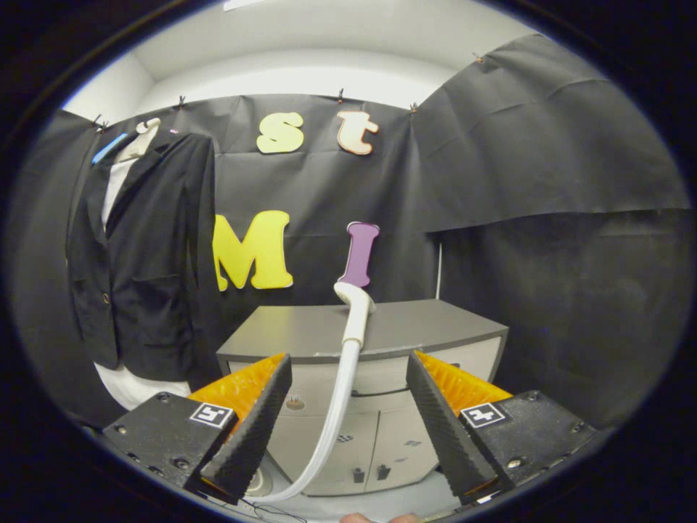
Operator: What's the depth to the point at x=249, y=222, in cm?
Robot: About 79.2 centimetres.
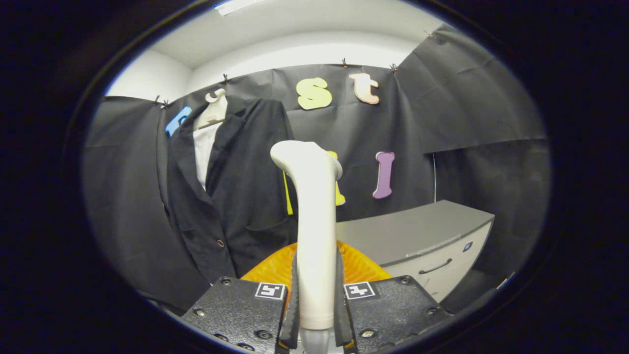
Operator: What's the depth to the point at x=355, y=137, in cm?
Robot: About 80.2 centimetres.
